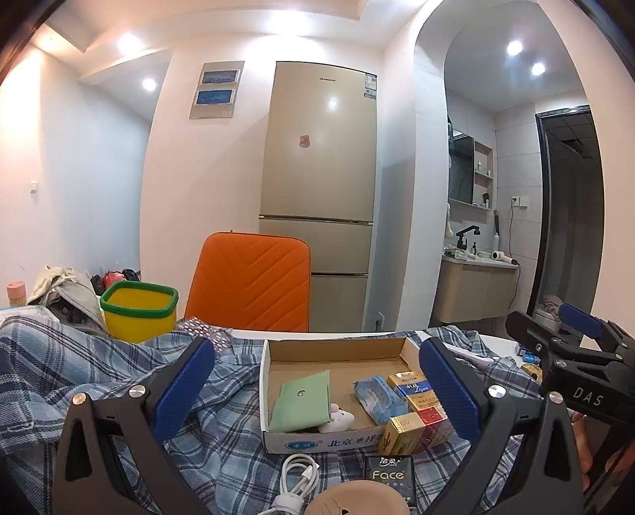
(1) At which pixel can you see the plaid cloth, and how far away, in cm?
Solution: 222,429, 21.0 centimetres
(2) Depth of the cardboard box seen at 341,350 from the viewer?
Solution: 37.4 centimetres.
(3) What's the camera depth reading for the blue tissue pack?
Solution: 25.7 centimetres.
(4) What's the as-the-crow-flies distance from the green wallet seen at 300,401 to point 376,268?
Solution: 148.8 centimetres.
